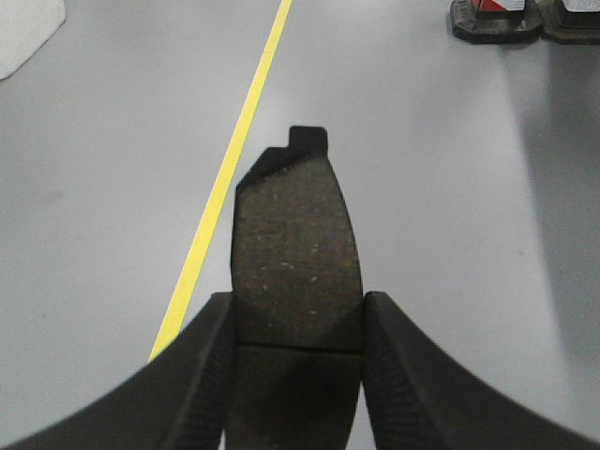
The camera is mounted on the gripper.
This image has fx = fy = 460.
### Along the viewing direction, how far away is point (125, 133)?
1.777 m

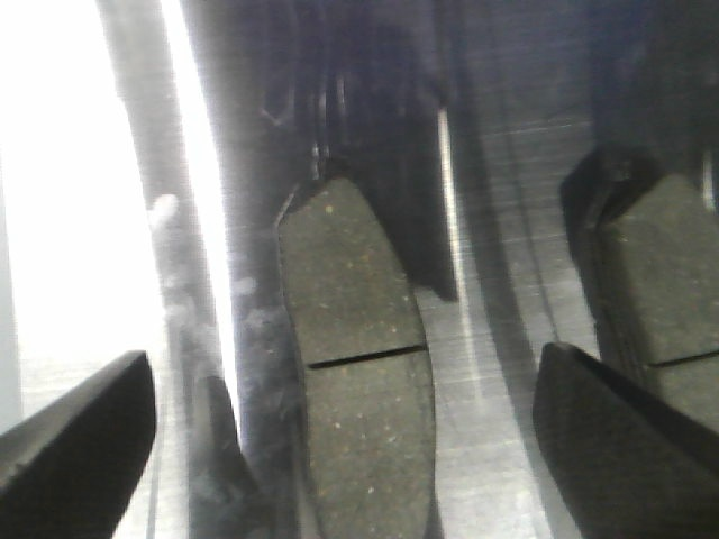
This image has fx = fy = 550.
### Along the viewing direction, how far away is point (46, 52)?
0.159 m

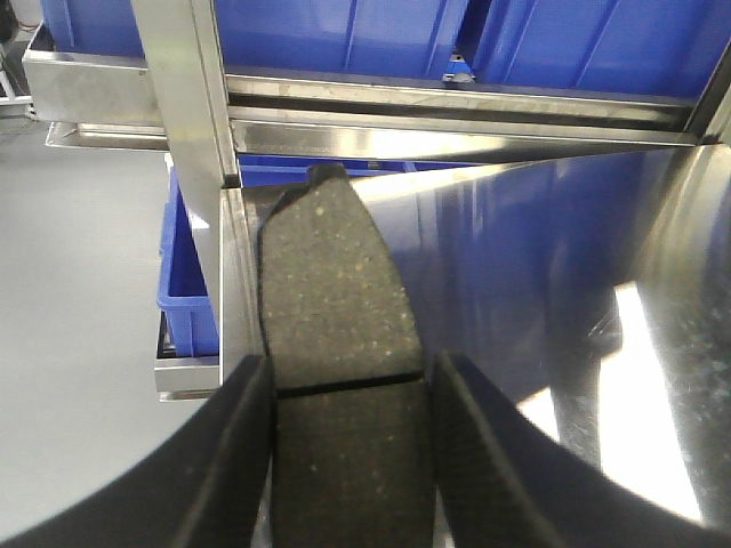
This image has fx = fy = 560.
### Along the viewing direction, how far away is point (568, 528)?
0.060 m

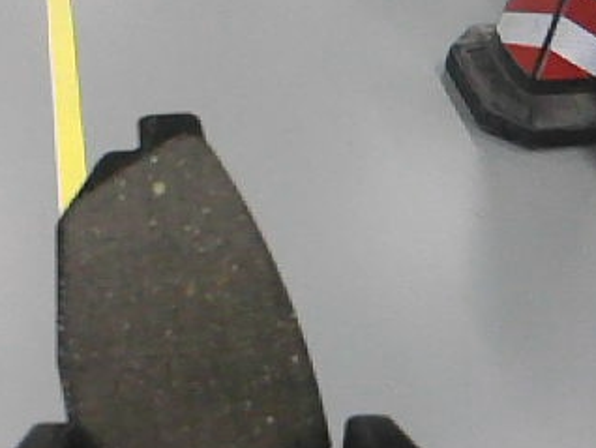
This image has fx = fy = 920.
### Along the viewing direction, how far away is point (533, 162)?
1.805 m

